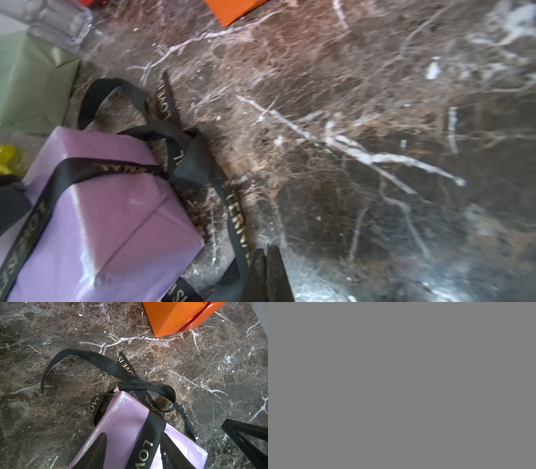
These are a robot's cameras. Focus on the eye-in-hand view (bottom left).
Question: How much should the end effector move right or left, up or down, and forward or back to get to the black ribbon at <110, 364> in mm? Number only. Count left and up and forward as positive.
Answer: (43, 40, 118)

